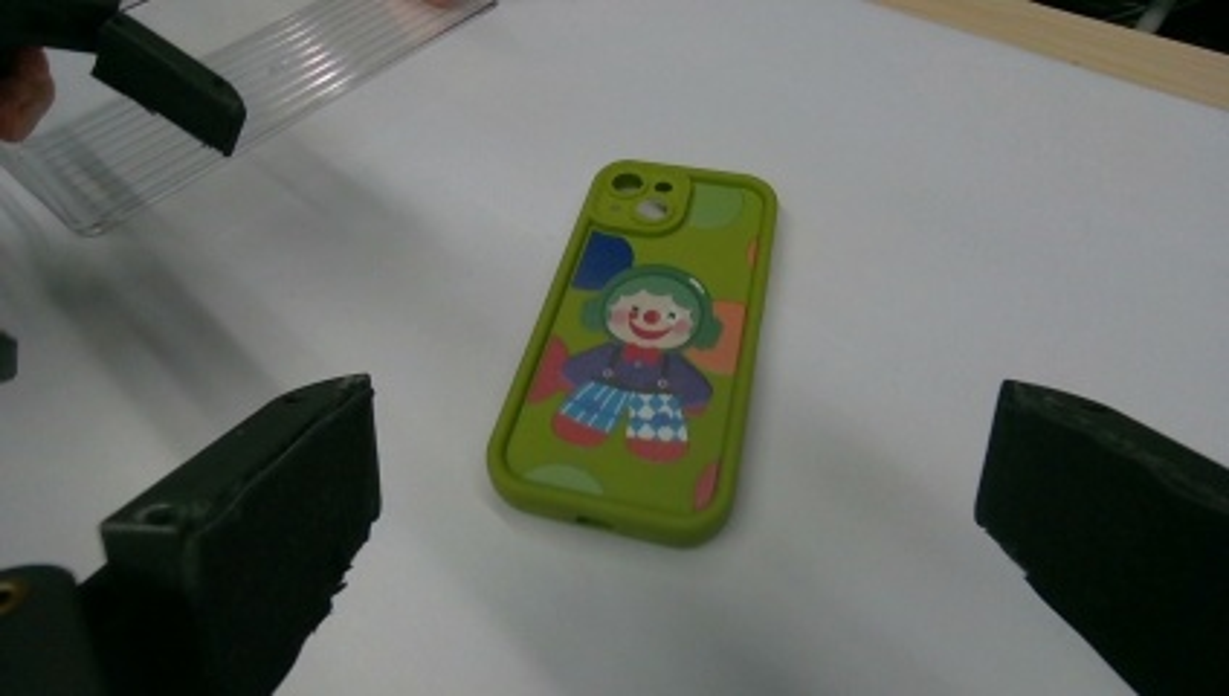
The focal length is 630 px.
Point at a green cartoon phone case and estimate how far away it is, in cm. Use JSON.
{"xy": [615, 442], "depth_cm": 19.4}
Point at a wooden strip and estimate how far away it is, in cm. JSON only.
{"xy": [1137, 53], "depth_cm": 34.2}
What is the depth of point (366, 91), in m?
0.332
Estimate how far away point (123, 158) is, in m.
0.309
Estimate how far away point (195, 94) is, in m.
0.196
